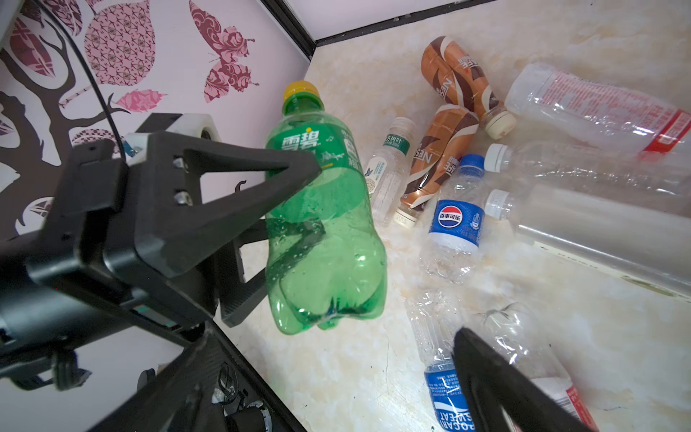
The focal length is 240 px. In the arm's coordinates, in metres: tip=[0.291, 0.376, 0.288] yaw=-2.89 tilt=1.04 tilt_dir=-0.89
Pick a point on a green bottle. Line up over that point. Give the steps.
Green bottle: pixel (327, 254)
Where the gripper would land: (462, 330)
Offset right in the image ≈ -0.005 m
Offset up in the image ≈ 0.034 m
Image right, in the arm's axes = (cos(yaw), sin(yaw)) = (cos(-2.89), sin(-2.89)) = (-0.969, -0.249)
Image up, in the arm's axes = (-sin(yaw), cos(yaw)) = (0.249, -0.969)
Move = offset right × image right + offset up × image up = -0.005 × (-0.969, -0.249) + 0.034 × (0.249, -0.969) = (0.013, -0.032) m
Goal = tip + move = (0.291, 0.376) + (0.013, -0.032) = (0.304, 0.344) m
Distance to move = √(0.013² + (-0.032)²) = 0.035 m
Lined up before the move (within 0.02 m)? 0.035 ≥ 0.02, so no
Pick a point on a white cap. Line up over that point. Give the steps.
White cap: pixel (497, 195)
Where the gripper would land: (462, 330)
Offset right in the image ≈ 0.075 m
Offset up in the image ≈ 0.131 m
Image right, in the arm's axes = (cos(yaw), sin(yaw)) = (cos(-2.89), sin(-2.89)) = (-0.969, -0.249)
Image up, in the arm's axes = (-sin(yaw), cos(yaw)) = (0.249, -0.969)
Move = offset right × image right + offset up × image up = 0.075 × (-0.969, -0.249) + 0.131 × (0.249, -0.969) = (-0.040, -0.146) m
Goal = tip + move = (0.291, 0.376) + (-0.040, -0.146) = (0.251, 0.230) m
Distance to move = √((-0.040)² + (-0.146)²) = 0.151 m
Lined up before the move (within 0.02 m)? 0.151 ≥ 0.02, so no
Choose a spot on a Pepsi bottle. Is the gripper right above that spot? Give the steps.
Pepsi bottle: pixel (461, 209)
Where the gripper would land: (462, 330)
Offset right in the image ≈ 0.036 m
Offset up in the image ≈ 0.121 m
Image right, in the arm's axes = (cos(yaw), sin(yaw)) = (cos(-2.89), sin(-2.89)) = (-0.969, -0.249)
Image up, in the arm's axes = (-sin(yaw), cos(yaw)) = (0.249, -0.969)
Move = offset right × image right + offset up × image up = 0.036 × (-0.969, -0.249) + 0.121 × (0.249, -0.969) = (-0.005, -0.126) m
Goal = tip + move = (0.291, 0.376) + (-0.005, -0.126) = (0.286, 0.250) m
Distance to move = √((-0.005)² + (-0.126)²) = 0.126 m
Lined up (within 0.02 m)? 0.126 ≥ 0.02, so no
